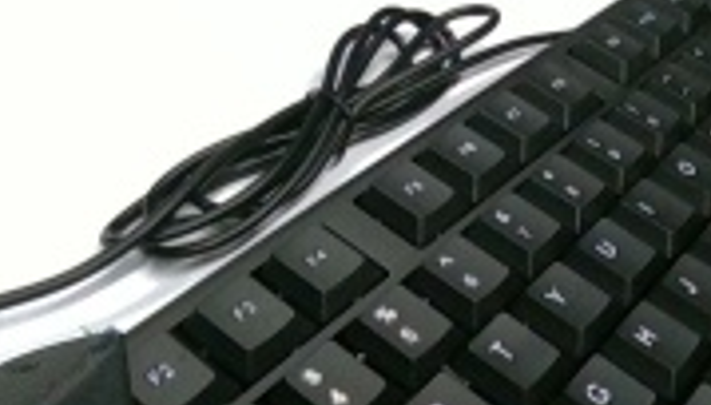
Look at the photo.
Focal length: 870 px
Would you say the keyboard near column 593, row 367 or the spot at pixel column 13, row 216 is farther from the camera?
The spot at pixel column 13, row 216.
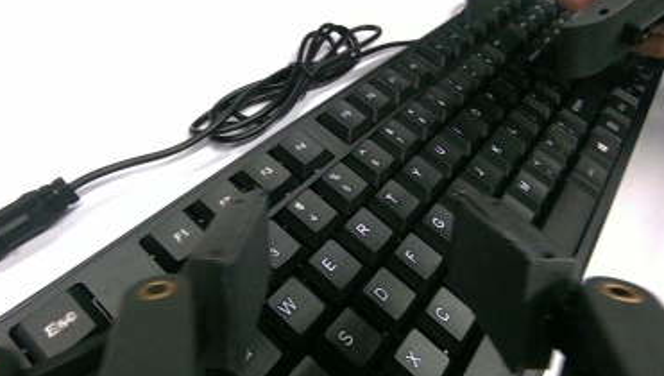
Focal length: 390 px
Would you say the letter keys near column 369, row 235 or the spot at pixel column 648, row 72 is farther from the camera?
The spot at pixel column 648, row 72.
